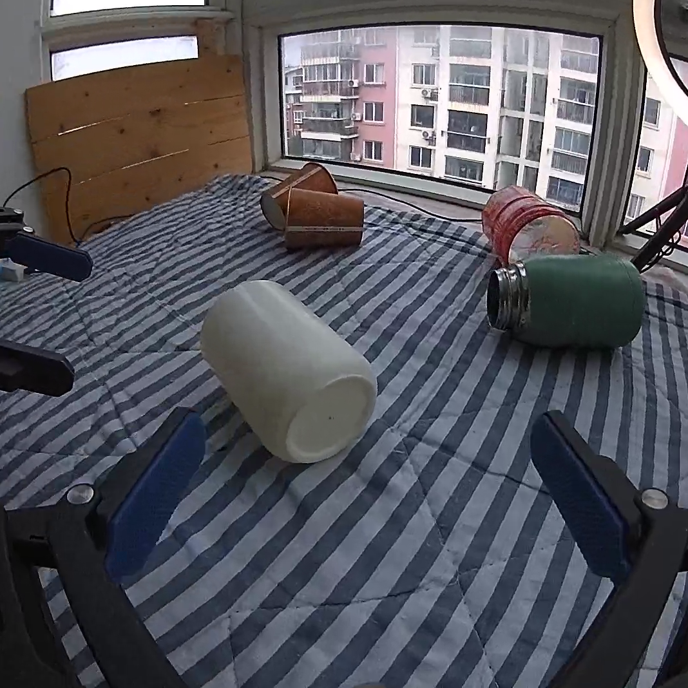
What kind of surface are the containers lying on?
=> A blue-grey and white striped quilted cloth
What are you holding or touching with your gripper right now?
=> My gripper is open and isn't holding anything.
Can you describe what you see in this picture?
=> Several containers, including a white one, a green one, a red one and two brown cups, lie on their sides on striped fabric near a window, with black and blue gripper fingers in front.
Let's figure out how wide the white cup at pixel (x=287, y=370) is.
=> 0.068 m
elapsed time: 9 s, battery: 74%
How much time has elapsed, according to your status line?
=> The elapsed time is 9 seconds.
